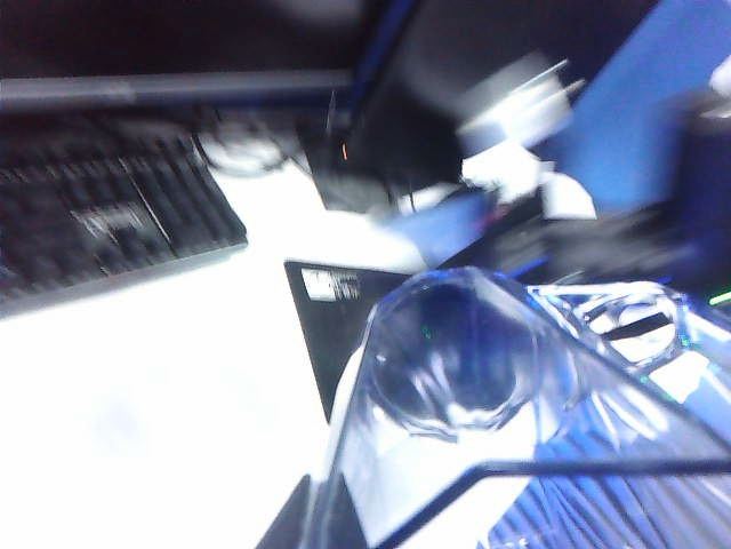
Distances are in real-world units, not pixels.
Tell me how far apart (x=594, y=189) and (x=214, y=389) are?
0.660 metres

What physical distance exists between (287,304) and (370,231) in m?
0.205

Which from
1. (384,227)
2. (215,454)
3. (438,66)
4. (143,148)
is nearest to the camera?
(215,454)

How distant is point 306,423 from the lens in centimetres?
45.4

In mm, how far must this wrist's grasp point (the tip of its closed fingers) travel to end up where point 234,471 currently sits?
335

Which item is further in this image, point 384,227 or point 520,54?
point 384,227

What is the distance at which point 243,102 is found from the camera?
712 millimetres

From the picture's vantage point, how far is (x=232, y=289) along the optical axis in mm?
509

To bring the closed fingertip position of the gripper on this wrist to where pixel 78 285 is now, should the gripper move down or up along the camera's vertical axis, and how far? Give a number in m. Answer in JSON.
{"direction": "up", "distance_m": 0.031}

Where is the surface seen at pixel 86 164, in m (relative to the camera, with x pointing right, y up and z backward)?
(-0.251, 0.097, -0.453)

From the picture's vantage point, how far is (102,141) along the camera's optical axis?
47.6 cm

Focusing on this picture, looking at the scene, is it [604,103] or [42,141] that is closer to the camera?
[42,141]

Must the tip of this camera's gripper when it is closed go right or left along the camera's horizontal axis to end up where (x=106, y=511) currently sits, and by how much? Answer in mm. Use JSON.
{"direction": "left", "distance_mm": 164}

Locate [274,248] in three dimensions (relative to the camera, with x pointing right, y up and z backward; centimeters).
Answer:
(-11.3, 3.0, -58.0)

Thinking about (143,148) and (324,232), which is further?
(324,232)

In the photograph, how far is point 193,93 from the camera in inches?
18.02

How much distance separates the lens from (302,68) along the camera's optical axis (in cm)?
54.8

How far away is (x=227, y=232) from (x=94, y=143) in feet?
0.456

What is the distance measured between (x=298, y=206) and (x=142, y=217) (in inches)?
8.92

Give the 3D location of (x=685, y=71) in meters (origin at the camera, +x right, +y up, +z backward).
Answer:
(0.423, 0.278, -0.708)

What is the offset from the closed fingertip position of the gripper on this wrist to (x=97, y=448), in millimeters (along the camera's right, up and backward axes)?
(-181, -81, -263)

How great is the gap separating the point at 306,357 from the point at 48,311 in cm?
21.6

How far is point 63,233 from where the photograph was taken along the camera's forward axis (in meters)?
0.403

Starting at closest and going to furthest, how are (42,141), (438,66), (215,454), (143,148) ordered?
(215,454) → (42,141) → (143,148) → (438,66)

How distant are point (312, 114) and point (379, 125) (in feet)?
0.551

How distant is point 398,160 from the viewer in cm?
73.4

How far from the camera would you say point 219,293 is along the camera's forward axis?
498 mm
